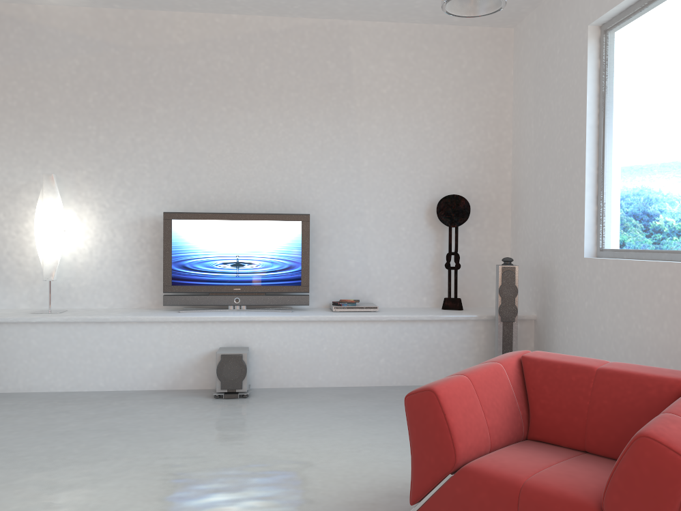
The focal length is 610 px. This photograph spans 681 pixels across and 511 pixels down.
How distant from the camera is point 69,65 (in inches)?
225

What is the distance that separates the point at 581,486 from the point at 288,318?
338 centimetres

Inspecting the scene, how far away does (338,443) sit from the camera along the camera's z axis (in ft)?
12.9

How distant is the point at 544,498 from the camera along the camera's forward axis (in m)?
2.23

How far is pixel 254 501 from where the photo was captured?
3032 millimetres

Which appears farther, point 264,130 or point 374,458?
point 264,130

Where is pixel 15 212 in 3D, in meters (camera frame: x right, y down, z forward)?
(-3.05, -0.40, 5.70)

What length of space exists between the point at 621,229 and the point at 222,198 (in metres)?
3.55

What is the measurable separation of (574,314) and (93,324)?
4.03 metres

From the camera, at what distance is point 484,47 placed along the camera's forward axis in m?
6.13

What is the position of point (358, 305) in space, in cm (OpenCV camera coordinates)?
(17, 48, 572)

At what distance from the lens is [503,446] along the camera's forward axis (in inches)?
109

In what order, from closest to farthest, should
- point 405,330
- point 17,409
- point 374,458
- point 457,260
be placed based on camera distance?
1. point 374,458
2. point 17,409
3. point 405,330
4. point 457,260

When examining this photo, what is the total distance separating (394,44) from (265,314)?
2.96m

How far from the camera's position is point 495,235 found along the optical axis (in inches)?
244

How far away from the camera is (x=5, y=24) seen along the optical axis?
5650 millimetres

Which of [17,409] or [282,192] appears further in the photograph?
[282,192]

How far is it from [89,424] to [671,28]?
4.74m

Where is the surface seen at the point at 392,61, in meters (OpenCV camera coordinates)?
(0.52, -1.94, 6.04)

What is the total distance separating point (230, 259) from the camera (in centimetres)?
568

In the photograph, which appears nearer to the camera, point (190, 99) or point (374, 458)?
point (374, 458)

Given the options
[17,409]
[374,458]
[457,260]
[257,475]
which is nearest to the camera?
[257,475]

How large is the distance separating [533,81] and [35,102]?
4.68 metres
